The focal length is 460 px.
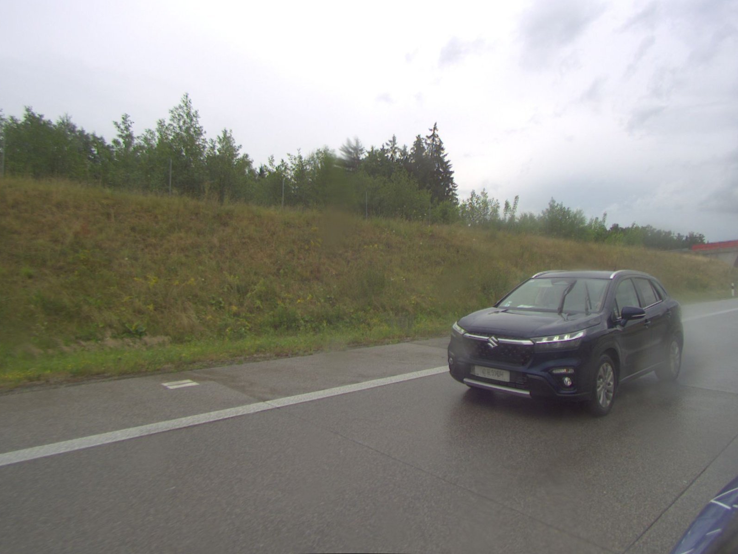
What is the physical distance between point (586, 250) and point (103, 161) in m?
34.2

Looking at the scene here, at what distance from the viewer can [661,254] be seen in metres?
51.2

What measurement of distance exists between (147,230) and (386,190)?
13.7 metres

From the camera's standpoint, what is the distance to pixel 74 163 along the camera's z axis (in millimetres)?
17425

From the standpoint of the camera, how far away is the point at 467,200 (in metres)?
34.5

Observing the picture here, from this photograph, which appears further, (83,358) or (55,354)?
(55,354)

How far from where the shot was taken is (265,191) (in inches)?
924

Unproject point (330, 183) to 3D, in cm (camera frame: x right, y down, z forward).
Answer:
(-196, -451, 2284)

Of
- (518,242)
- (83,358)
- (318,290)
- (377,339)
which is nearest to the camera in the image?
(83,358)

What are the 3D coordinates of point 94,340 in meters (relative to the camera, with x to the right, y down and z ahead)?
(-5.81, 1.28, 9.55)

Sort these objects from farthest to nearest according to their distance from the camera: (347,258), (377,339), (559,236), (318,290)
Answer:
(559,236)
(347,258)
(318,290)
(377,339)

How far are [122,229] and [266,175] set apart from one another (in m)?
10.2

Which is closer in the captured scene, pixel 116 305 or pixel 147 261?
pixel 116 305

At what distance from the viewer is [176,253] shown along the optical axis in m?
13.6

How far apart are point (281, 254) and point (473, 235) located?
49.6 ft

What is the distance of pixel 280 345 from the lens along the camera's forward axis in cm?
978

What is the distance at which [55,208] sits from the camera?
42.8ft

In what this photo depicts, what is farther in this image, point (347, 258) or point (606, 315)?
point (347, 258)

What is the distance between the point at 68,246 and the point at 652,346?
43.6ft

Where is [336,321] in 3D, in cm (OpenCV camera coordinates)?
(-98, 131, 1398)

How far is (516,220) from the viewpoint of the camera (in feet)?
123

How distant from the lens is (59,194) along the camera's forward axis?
13720 mm

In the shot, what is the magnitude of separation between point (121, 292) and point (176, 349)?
3.30m
